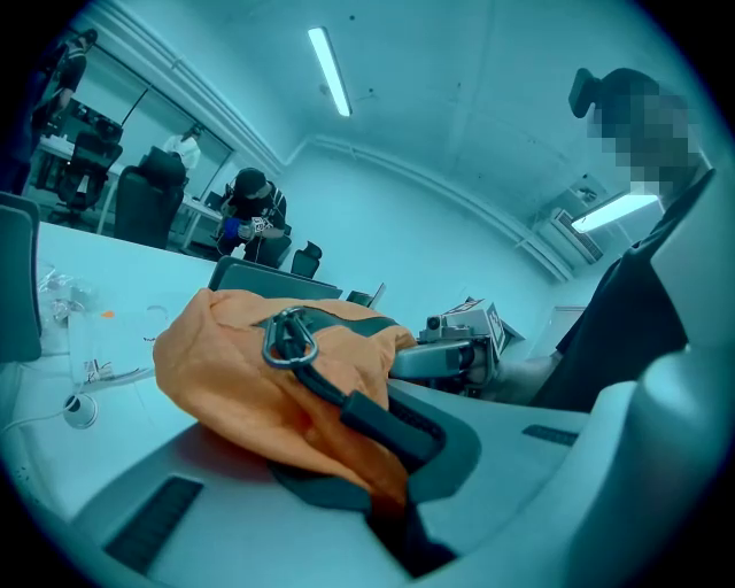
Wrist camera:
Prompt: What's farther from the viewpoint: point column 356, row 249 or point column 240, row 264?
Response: point column 356, row 249

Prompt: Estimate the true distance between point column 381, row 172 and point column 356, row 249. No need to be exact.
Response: approximately 138 centimetres

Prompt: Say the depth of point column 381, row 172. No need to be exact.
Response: approximately 248 centimetres

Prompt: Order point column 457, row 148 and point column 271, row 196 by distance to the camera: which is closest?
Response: point column 271, row 196

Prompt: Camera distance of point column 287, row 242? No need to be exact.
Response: approximately 271 centimetres

